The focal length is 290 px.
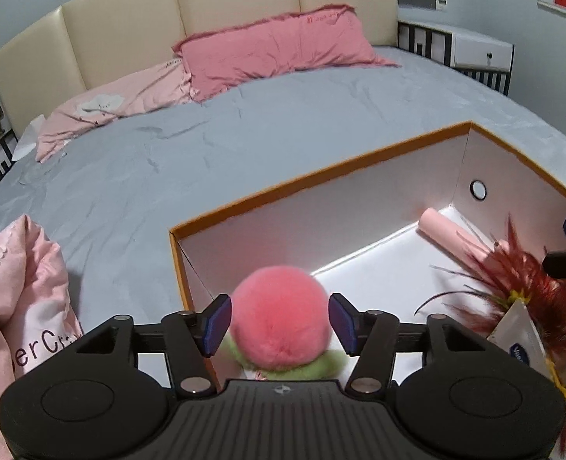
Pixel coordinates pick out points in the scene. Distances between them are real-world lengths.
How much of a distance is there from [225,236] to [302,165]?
0.255 metres

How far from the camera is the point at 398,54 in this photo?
0.969 metres

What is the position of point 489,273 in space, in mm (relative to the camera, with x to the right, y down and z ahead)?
(149, 31, 169)

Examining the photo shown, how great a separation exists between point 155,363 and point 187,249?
13.1 centimetres

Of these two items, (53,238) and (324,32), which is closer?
(53,238)

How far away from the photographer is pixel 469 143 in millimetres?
246

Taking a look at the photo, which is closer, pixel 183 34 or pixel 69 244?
pixel 69 244

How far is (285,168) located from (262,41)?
70.2 centimetres

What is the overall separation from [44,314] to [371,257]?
343 mm

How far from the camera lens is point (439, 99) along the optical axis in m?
0.587

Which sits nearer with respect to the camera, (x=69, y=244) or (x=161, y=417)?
(x=161, y=417)

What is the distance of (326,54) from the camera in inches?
32.59

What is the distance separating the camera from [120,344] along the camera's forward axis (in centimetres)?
7.2

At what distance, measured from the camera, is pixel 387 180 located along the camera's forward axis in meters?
0.232

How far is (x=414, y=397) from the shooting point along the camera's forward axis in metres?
0.052

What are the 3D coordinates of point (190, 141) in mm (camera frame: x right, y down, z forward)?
(-188, -181, 552)

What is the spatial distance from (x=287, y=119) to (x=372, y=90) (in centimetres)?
26.2

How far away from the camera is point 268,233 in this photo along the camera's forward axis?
0.223 m

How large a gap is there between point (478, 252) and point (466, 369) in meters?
0.231

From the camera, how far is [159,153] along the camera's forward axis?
542 millimetres

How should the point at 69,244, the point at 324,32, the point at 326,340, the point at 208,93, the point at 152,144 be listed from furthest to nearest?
the point at 324,32, the point at 208,93, the point at 152,144, the point at 69,244, the point at 326,340

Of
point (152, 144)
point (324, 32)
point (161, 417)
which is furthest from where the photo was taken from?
point (324, 32)

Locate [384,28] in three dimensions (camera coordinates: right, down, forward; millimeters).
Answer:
(469, -936, 1049)
